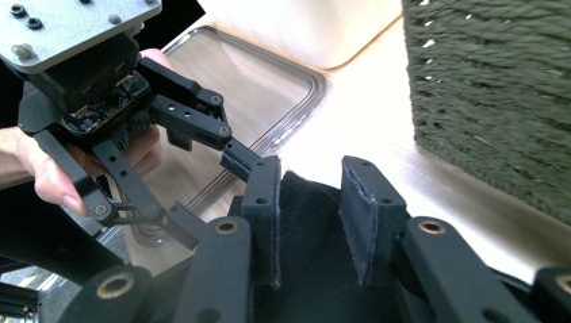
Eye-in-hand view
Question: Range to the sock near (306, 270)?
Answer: About 160 millimeters.

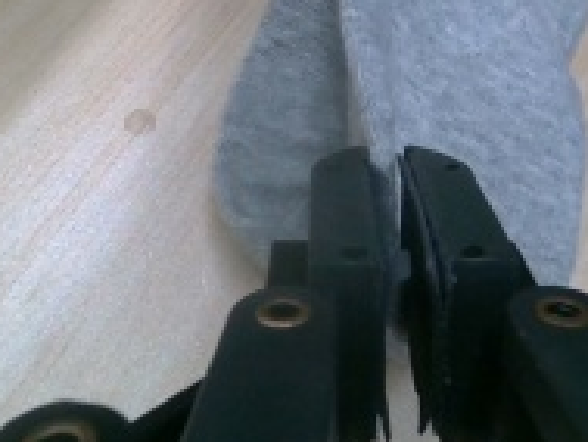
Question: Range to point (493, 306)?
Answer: About 74 millimeters.

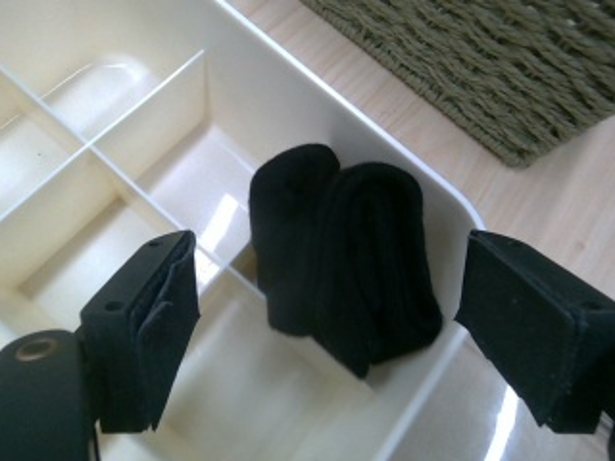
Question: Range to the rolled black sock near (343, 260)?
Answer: About 127 millimeters.

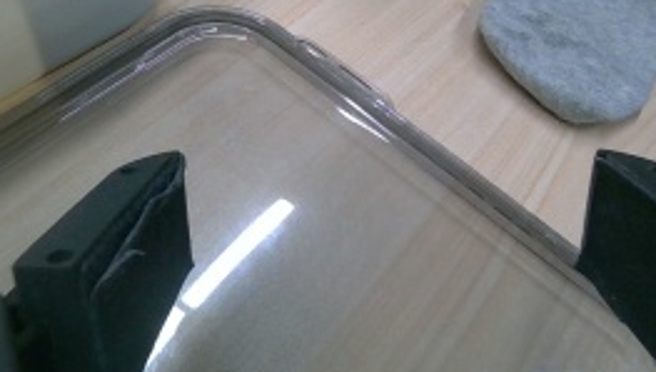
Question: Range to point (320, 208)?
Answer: About 162 millimeters.

